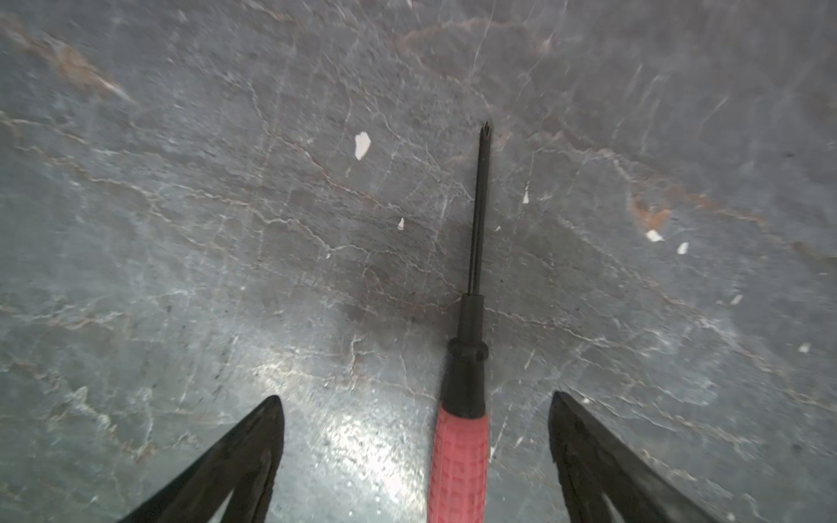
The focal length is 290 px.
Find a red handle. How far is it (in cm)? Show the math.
Pixel: (460, 443)
Edge pixels: (431, 464), (486, 468)
Span in the image = √((486 - 431)² + (468 - 464)²) = 55 px
Physical span ≈ 2.1 cm
Depth = focal length · physical span / span in the image = 290 · 2.1 / 55 = 11.1 cm
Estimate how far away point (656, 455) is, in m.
0.131
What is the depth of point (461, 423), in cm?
11.0
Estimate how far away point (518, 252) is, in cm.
12.4
